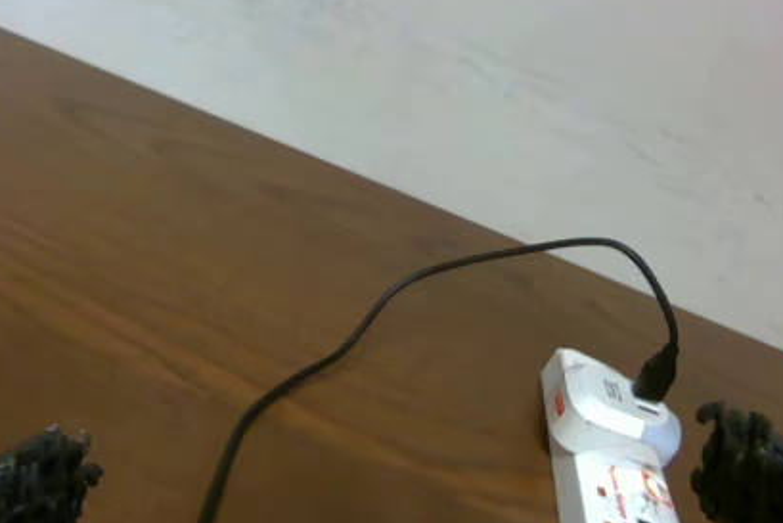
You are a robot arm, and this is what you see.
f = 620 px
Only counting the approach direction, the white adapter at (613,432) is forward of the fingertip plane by 19.5 cm.
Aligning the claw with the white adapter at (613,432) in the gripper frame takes 12.8 cm to the right and 15.5 cm down.
